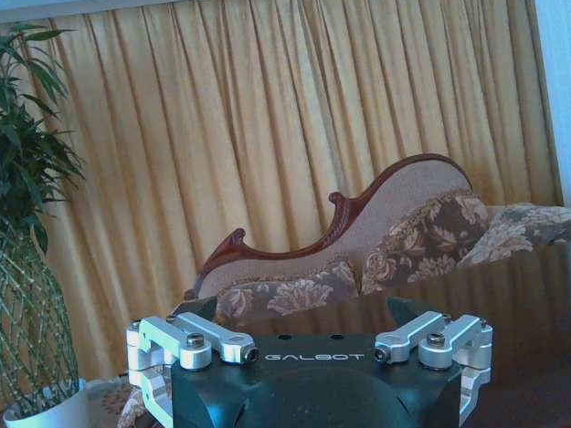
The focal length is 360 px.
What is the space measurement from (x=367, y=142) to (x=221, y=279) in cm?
143.7

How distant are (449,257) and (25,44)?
2.69 meters

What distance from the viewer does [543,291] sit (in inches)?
23.72

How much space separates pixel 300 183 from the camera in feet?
8.09

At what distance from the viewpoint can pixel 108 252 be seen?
7.429 feet

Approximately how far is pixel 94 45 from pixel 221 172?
1.10m

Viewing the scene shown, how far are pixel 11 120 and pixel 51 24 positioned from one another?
949 millimetres

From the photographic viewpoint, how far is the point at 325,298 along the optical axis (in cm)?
166.8

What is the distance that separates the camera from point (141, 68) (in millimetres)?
2285

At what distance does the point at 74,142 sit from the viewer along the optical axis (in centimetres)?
221.9

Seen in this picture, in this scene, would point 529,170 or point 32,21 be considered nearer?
point 32,21

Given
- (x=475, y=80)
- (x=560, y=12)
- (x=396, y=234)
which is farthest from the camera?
(x=475, y=80)

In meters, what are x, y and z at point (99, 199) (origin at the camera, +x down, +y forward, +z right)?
(-0.093, 2.276, -1.184)

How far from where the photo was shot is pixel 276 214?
2456 millimetres

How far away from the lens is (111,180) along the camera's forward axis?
228.2 centimetres

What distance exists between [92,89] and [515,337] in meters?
2.50

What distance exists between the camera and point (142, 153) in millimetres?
2308

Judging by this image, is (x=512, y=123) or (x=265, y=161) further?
(x=512, y=123)

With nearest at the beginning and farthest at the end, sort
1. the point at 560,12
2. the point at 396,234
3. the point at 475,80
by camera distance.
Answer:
the point at 396,234, the point at 560,12, the point at 475,80

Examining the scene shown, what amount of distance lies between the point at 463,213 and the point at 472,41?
5.308ft

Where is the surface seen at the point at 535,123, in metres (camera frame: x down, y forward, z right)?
(-0.693, 2.749, 1.918)

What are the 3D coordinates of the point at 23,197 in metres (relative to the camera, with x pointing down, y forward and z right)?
(-0.073, 1.577, -1.159)
